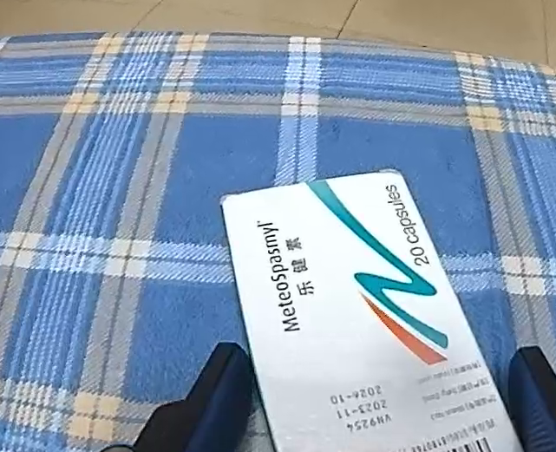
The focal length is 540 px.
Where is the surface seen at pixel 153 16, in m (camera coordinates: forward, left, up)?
(1.275, 0.338, 0.528)

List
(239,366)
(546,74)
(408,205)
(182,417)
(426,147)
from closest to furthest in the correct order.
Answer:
(182,417) < (239,366) < (408,205) < (426,147) < (546,74)

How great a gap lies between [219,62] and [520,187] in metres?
0.12

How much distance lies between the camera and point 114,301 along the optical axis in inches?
5.60

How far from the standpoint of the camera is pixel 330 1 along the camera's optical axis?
4.203 ft

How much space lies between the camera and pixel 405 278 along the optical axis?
121 millimetres

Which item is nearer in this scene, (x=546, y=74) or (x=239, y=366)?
(x=239, y=366)

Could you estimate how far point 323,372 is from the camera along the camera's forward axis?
10.8 cm

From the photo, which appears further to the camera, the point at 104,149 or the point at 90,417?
the point at 104,149

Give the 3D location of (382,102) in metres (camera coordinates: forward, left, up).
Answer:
(0.186, -0.037, 0.045)

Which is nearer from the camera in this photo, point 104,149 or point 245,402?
point 245,402

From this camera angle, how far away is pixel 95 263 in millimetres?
150

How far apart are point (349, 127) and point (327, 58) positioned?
0.04 metres

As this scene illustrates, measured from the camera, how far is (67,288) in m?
0.14

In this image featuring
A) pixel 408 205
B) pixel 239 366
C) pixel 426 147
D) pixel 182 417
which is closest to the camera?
pixel 182 417

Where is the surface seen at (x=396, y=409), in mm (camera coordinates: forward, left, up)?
(103, -23, -38)

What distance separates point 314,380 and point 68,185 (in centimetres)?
10.9

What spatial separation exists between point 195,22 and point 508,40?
77.9 cm

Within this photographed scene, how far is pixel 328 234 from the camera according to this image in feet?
0.42

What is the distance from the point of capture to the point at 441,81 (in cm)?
19.3

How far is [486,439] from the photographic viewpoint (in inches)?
3.86

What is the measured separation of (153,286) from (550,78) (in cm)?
17.4

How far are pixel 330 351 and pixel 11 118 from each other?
0.16 meters
